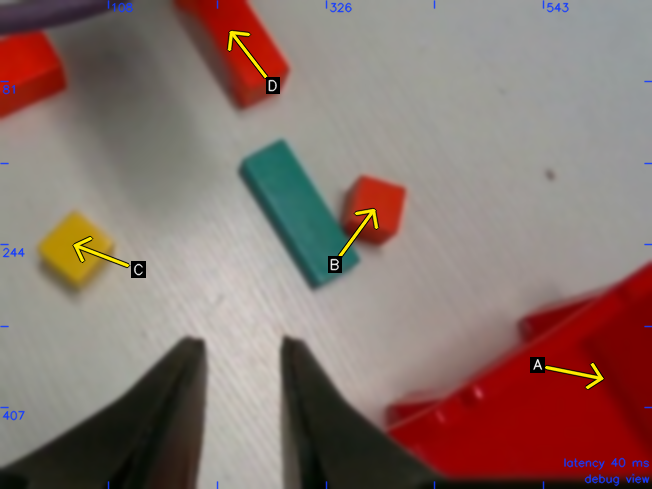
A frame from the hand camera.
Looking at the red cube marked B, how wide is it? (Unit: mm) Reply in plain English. A gripper closing on the red cube marked B needs an opening of about 32 mm.
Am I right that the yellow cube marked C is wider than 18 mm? yes
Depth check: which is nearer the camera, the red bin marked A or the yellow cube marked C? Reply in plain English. Comparing the red bin marked A and the yellow cube marked C, the smaller distance from the camera belongs to the yellow cube.
